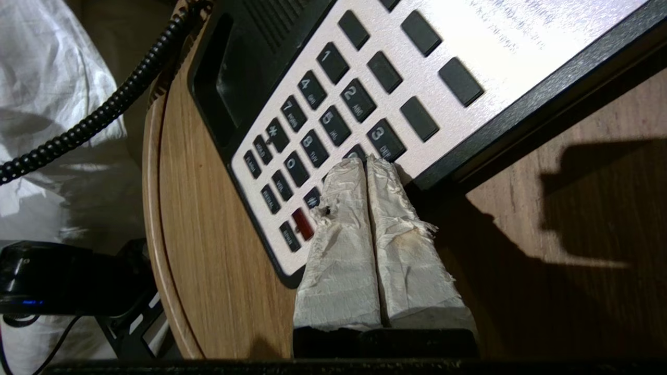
**Question:** Range to the keys @ (x=334, y=125)? Measure in metres.
**Answer:** About 0.15 metres.

**Question:** I'm wondering how far the surface at (x=590, y=250) is from the keys @ (x=334, y=125). Measure in metres.
**Answer:** About 0.11 metres.

**Question:** The surface at (x=21, y=195) and the surface at (x=12, y=75): which is further from the camera?
**Answer:** The surface at (x=21, y=195).

**Question:** Need the farther of the surface at (x=357, y=291) and the surface at (x=639, y=115) from the camera.
**Answer:** The surface at (x=639, y=115).

**Question:** Which is further into the scene, the surface at (x=416, y=36) or the surface at (x=333, y=140)?
**Answer:** The surface at (x=333, y=140).

**Question:** What is the distance between the camera and the surface at (x=590, y=250)? Measure in metres.
**Answer:** About 0.12 metres.

